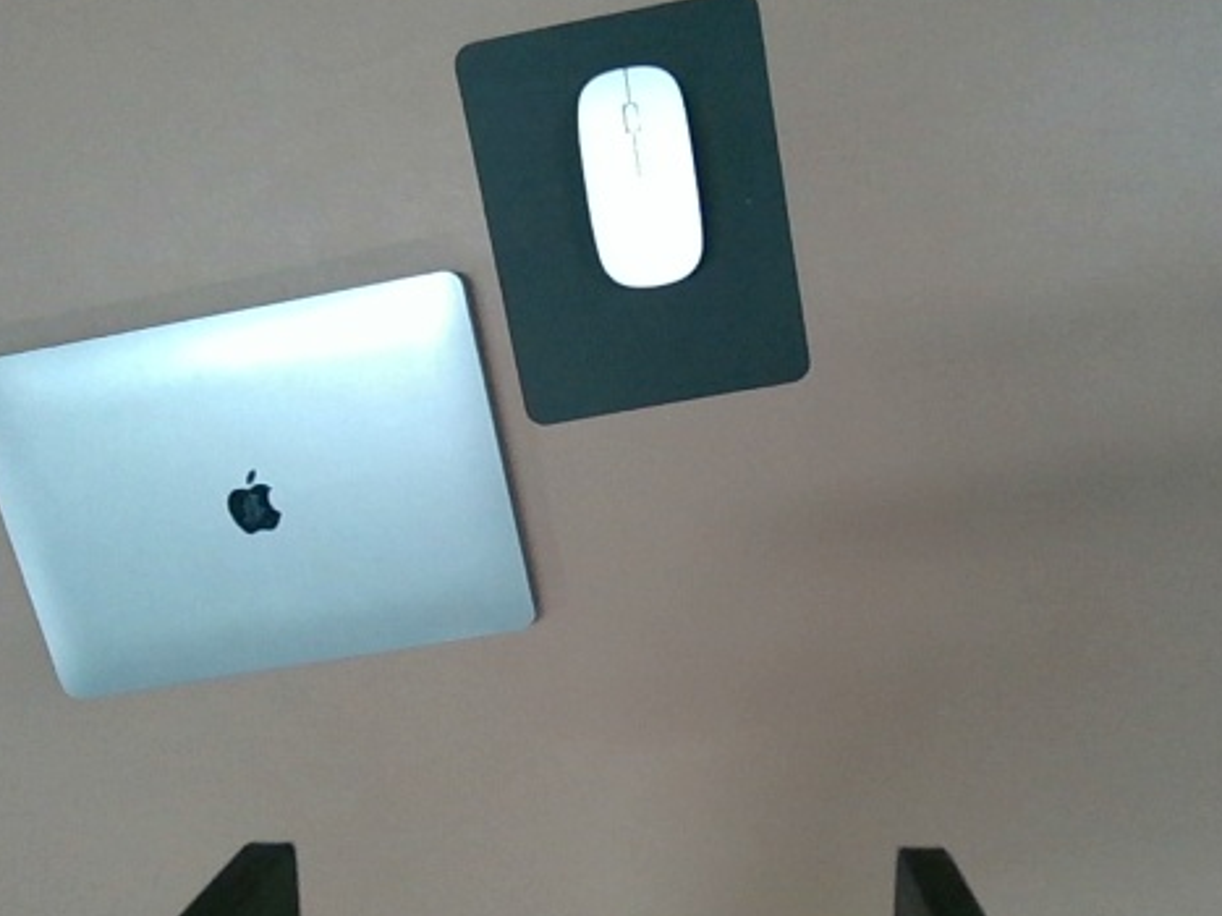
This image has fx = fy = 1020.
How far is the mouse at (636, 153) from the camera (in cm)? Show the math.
Real size ≈ 11.4 cm
Endpoints: (625, 66), (654, 287)
Size in the image = √((654 - 625)² + (287 - 66)²) = 223 px
Depth = focal length × real size / size in the image = 1020 × 11.4 / 223 = 52.1 cm
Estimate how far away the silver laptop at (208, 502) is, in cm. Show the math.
Real size ≈ 30.5 cm
Endpoints: (12, 540), (498, 447)
Size in the image = √((498 - 12)² + (540 - 447)²) = 495 px
Depth = focal length × real size / size in the image = 1020 × 30.5 / 495 = 62.8 cm
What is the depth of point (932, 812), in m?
0.64
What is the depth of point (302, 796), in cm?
65.2
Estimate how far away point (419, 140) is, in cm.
55.2
